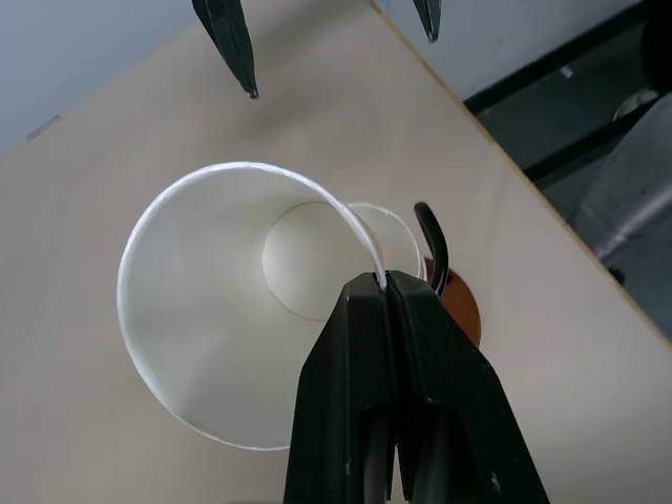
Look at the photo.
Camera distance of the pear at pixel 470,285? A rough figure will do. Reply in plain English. I don't see any pear in this image.
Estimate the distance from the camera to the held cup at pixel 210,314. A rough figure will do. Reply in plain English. Its depth is about 13 centimeters.
